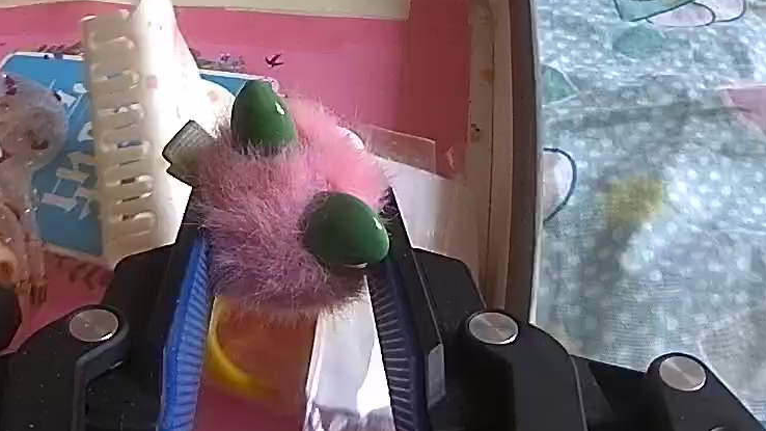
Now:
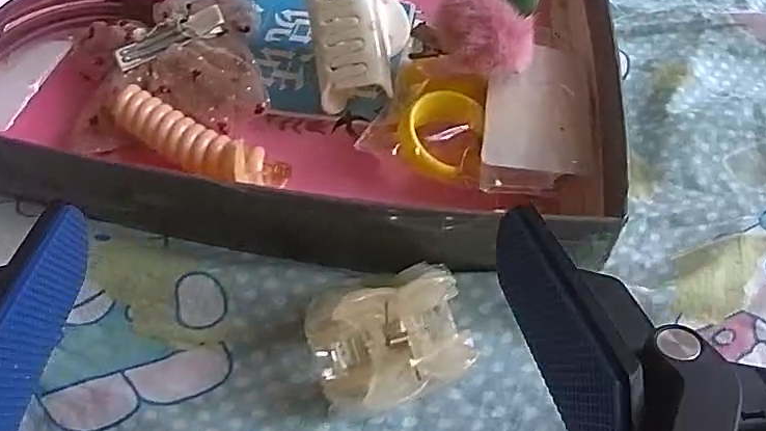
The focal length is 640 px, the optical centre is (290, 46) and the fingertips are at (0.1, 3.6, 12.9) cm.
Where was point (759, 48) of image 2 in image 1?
[765, 144]
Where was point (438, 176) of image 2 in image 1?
[240, 397]
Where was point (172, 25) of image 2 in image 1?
out of view
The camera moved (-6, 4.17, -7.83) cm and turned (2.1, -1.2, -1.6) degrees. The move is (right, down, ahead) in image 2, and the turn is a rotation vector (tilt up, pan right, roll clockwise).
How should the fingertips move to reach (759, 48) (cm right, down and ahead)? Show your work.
Same point in image 1: (765, 144)
Lens distortion: too large to triangulate
Depth by eye: about 23.9 cm
Right of the camera: about 21.8 cm
Down from the camera: about 0.1 cm
Offset = (right, down, depth) - fingertips = (21.8, 0.1, 23.9) - (0.1, 3.6, 12.9) = (21.7, -3.5, 11.0) cm
Between the fingers? no
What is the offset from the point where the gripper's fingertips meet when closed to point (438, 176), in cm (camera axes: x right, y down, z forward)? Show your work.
Same point in image 1: (240, 397)
Lens distortion: too large to triangulate
Depth by eye: about 20.8 cm
Right of the camera: about 5.0 cm
Down from the camera: about 4.3 cm
Offset = (right, down, depth) - fingertips = (5.0, 4.3, 20.8) - (0.1, 3.6, 12.9) = (4.9, 0.7, 7.9) cm
Between the fingers? no
